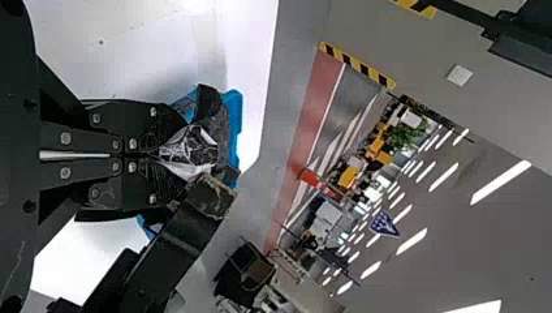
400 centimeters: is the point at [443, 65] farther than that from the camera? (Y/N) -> N
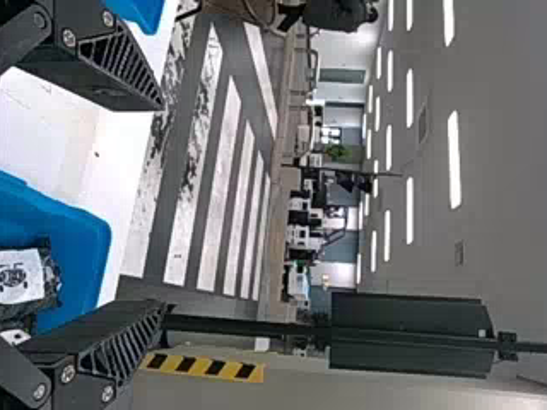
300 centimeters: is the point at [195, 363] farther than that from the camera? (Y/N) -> N
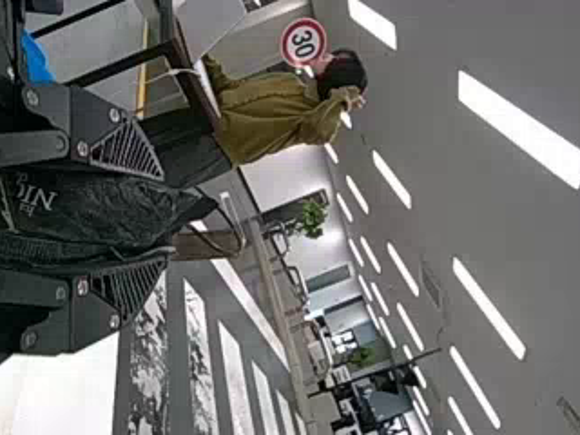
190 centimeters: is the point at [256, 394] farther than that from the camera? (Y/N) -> Y
